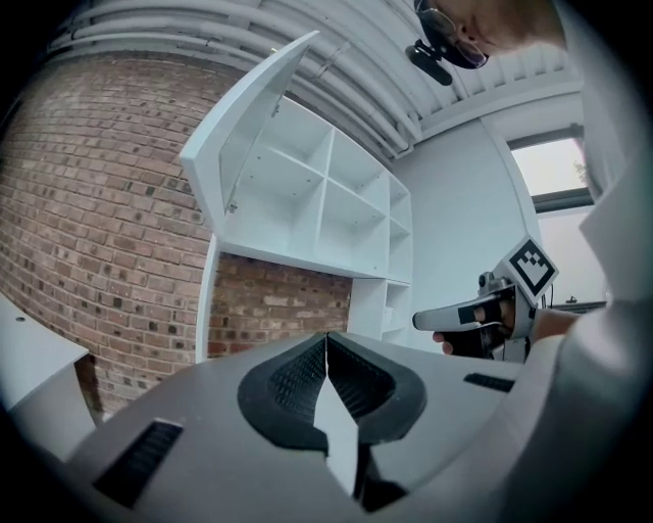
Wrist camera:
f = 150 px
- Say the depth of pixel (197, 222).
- About 0.527 m.
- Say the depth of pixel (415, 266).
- About 1.145 m.
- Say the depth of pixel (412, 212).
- About 1.256 m.
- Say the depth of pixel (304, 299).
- About 0.797 m.
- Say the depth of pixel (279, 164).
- About 0.487 m.
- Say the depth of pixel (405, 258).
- About 0.915 m.
